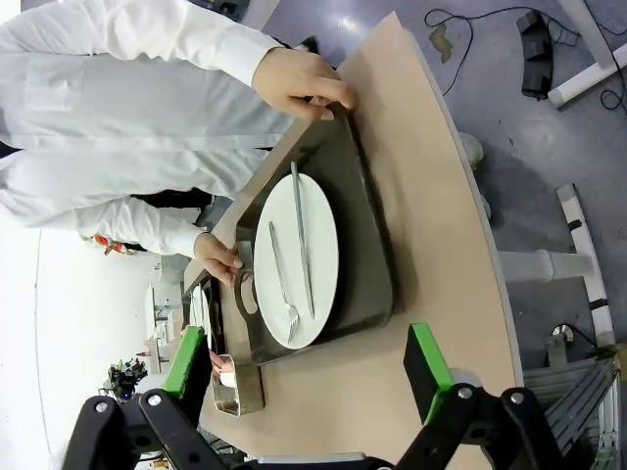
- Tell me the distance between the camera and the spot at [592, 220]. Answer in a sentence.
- From the viewpoint of this photo, the spot at [592, 220] is 31.3 in away.
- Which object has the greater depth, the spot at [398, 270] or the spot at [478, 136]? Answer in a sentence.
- Between the spot at [398, 270] and the spot at [478, 136], the greater distance from the camera belongs to the spot at [478, 136].
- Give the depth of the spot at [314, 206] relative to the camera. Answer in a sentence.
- From the look of it, the spot at [314, 206] is 18.7 in from the camera.
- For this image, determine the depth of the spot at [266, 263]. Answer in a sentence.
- The spot at [266, 263] lies at roughly 23.5 in from the camera.
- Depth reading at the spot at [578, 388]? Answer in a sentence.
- The picture puts the spot at [578, 388] at a depth of 19.7 in.
